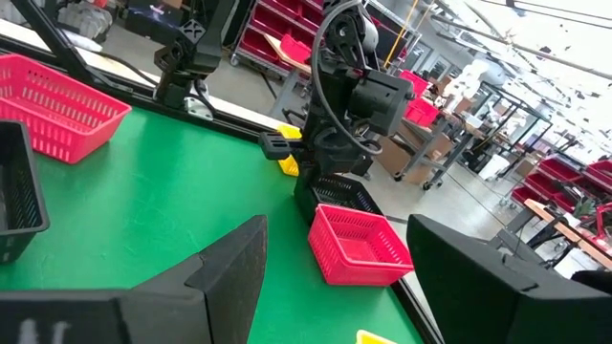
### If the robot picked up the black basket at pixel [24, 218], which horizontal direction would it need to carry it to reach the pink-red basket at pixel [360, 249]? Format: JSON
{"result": "right"}

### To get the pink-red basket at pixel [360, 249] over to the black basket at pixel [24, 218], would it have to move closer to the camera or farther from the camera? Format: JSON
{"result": "closer"}

